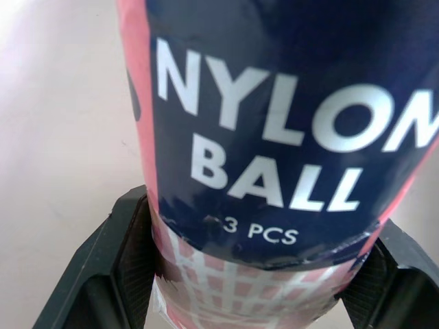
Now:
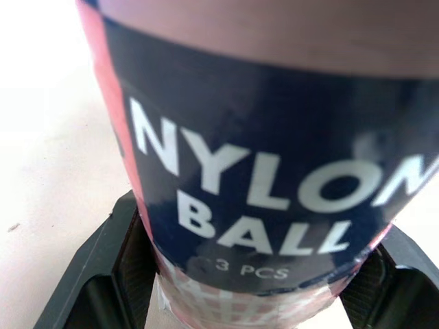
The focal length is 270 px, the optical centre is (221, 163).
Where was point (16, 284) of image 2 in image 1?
[53, 15]
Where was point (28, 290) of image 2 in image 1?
[61, 18]
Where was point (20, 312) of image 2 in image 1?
[59, 26]
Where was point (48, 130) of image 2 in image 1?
out of view
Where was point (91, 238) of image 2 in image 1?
on the gripper
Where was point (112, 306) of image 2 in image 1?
on the gripper
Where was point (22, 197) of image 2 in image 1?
out of view
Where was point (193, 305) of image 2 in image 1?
on the gripper
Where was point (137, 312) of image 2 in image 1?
on the gripper
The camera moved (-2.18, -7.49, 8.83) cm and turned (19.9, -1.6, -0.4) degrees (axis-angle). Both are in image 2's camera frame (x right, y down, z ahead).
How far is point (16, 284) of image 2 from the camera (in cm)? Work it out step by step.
Same point in image 1: (53, 15)
Lens distortion: too large to triangulate
Depth ~ 9.8 cm
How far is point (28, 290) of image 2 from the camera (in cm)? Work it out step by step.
Same point in image 1: (61, 18)
Lens distortion: too large to triangulate
Depth ~ 9.7 cm
